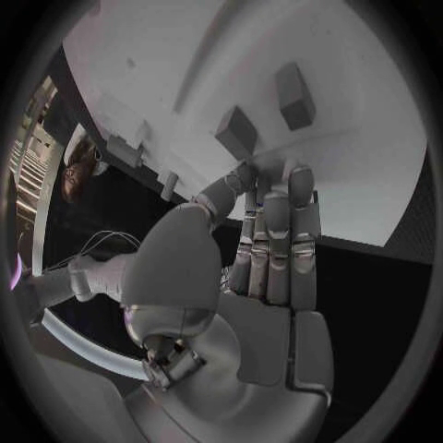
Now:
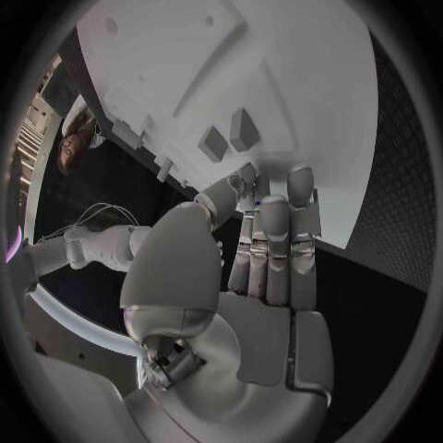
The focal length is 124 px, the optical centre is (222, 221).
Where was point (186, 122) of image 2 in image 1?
[193, 116]
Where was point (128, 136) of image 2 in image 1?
[125, 152]
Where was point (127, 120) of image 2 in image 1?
[122, 133]
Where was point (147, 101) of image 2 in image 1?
[141, 101]
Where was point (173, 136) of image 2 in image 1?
[176, 142]
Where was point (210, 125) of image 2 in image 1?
[229, 108]
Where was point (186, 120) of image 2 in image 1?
[193, 113]
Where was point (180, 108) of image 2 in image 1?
[183, 97]
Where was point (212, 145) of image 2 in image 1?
[236, 134]
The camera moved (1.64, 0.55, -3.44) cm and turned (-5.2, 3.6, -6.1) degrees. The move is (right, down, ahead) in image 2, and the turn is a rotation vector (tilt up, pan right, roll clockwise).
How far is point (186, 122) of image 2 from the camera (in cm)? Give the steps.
In image 1: (193, 116)
Lens distortion: too large to triangulate
Depth by eye ≈ 11.2 cm
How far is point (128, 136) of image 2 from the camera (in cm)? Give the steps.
In image 1: (125, 152)
Lens distortion: too large to triangulate
Depth by eye ≈ 17.2 cm
